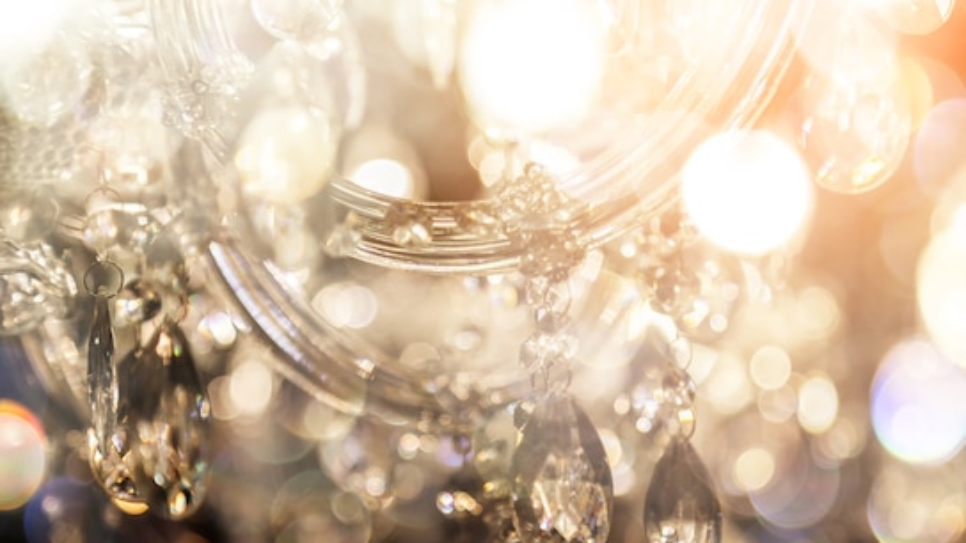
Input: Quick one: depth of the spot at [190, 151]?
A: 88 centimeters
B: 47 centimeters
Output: B: 47 centimeters
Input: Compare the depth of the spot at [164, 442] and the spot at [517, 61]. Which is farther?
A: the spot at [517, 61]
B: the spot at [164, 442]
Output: A: the spot at [517, 61]
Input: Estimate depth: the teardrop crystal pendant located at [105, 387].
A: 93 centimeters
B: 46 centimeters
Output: B: 46 centimeters
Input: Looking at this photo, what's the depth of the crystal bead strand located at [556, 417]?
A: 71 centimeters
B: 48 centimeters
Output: B: 48 centimeters
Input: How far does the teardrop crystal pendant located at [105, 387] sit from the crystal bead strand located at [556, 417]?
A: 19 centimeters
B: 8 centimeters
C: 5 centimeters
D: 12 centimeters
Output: D: 12 centimeters
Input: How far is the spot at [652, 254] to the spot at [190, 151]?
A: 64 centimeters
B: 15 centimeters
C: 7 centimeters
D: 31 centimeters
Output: B: 15 centimeters
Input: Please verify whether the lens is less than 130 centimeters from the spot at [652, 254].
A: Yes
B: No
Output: A: Yes
